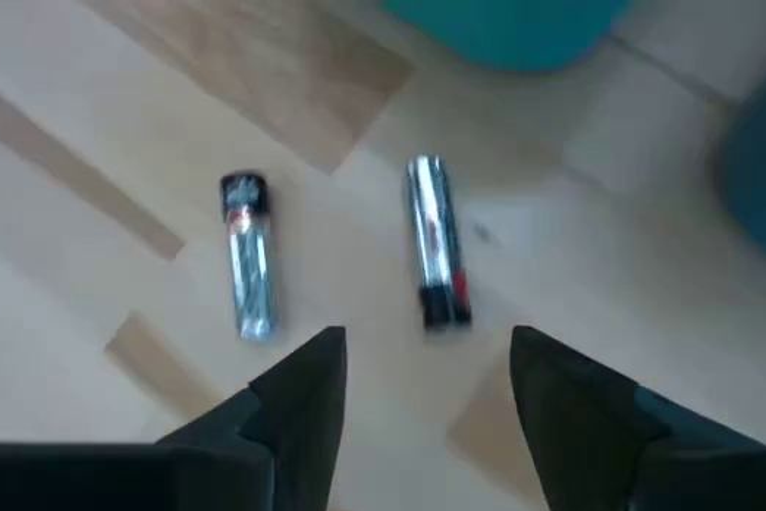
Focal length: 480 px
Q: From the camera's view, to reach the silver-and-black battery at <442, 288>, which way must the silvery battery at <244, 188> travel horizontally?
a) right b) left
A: a) right
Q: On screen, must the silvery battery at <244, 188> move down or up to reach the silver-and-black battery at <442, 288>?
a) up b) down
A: b) down
